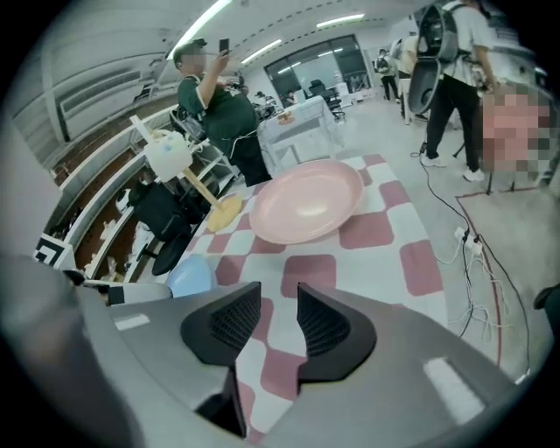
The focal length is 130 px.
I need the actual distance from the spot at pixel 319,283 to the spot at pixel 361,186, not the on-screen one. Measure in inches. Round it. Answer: Around 7 inches.
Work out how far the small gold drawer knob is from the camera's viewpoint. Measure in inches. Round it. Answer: This image doesn't seem to have a small gold drawer knob in it.
